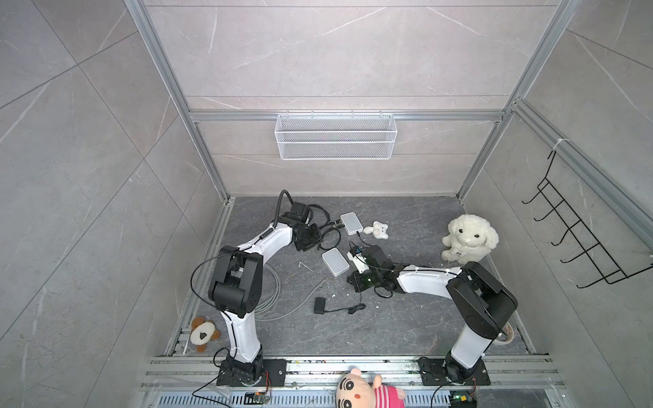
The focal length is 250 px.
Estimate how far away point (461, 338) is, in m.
0.59
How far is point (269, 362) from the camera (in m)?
0.76
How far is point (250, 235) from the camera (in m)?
1.09
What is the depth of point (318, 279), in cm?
94.8
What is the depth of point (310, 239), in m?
0.85
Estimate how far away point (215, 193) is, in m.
1.21
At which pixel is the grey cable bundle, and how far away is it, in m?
(279, 288), 0.910 m
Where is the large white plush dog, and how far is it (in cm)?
(469, 240), 87.0 cm
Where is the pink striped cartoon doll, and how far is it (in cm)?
(354, 389), 65.7 cm
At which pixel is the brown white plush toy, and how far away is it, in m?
(204, 332), 0.796 m
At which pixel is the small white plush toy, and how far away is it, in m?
(378, 230), 1.054 m
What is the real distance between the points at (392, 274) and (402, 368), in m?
0.31
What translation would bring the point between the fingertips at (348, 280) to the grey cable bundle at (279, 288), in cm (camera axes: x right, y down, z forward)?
-25.7, 2.5, -1.8
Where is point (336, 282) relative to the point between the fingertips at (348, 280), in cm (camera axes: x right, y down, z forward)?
-4.6, 1.1, 1.8
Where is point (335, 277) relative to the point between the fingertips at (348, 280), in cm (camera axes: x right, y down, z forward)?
-4.9, -0.4, 2.7
